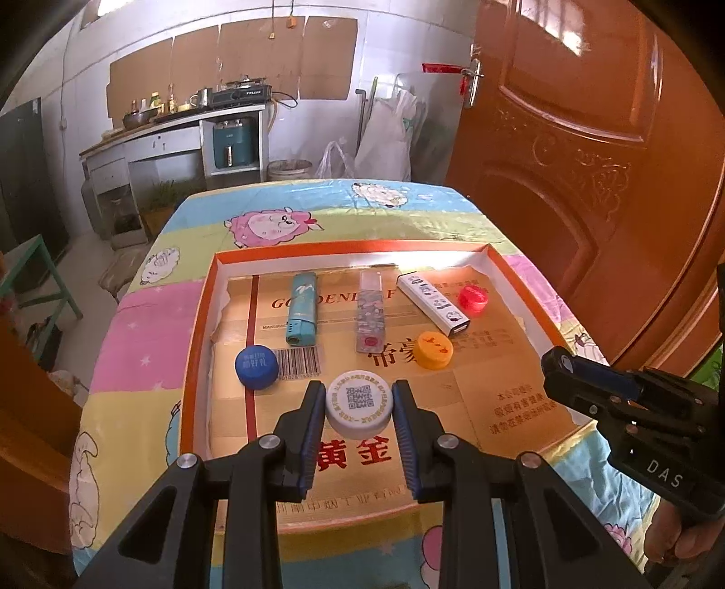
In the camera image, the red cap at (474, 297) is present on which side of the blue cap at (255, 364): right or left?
right
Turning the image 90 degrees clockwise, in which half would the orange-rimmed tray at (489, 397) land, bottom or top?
bottom
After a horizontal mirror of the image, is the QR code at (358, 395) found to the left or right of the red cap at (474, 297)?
right
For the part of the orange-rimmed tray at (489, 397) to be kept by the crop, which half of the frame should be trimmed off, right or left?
left
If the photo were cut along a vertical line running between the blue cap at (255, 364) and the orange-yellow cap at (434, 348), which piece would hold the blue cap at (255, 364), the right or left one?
left
